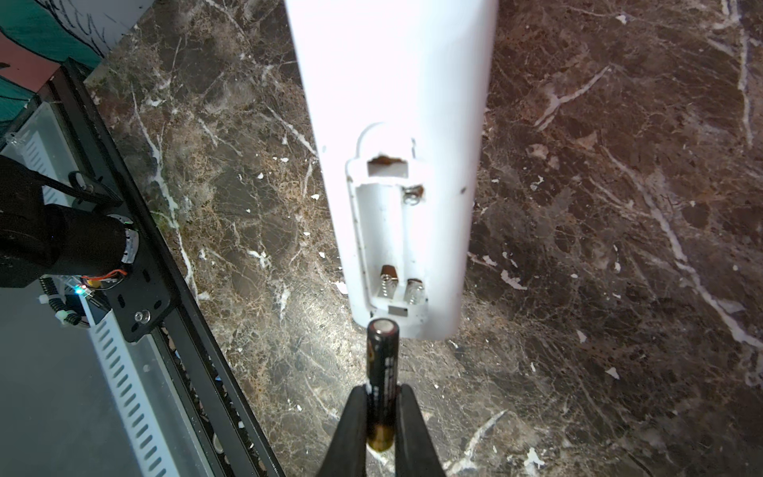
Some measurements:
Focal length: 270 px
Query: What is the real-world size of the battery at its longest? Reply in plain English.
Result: About 44 mm, I think.
